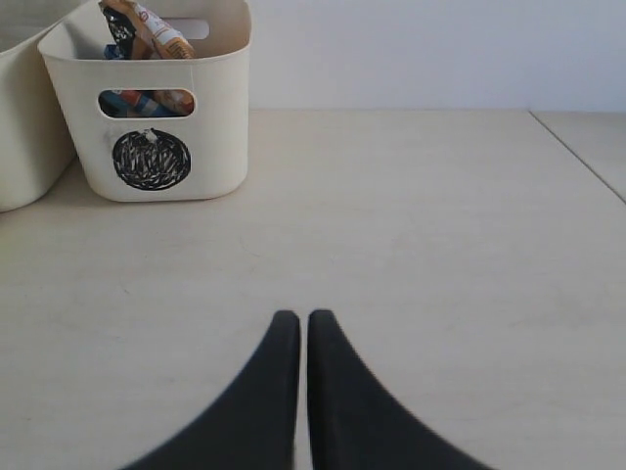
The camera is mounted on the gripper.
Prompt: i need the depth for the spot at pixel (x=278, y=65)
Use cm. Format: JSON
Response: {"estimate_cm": 63.5}

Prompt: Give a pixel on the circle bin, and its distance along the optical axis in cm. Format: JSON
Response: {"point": [220, 117], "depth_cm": 42.7}

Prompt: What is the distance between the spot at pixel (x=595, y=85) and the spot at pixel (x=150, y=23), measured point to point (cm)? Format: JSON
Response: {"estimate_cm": 58.4}

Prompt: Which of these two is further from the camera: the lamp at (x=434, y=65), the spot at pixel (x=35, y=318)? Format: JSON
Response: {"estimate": null}

